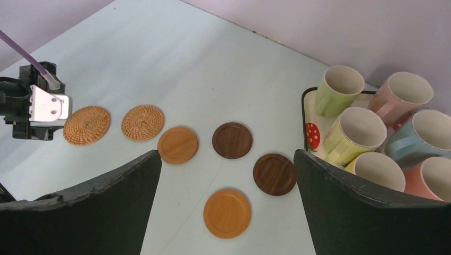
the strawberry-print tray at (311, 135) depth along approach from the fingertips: 23.3 centimeters
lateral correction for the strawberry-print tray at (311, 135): Right
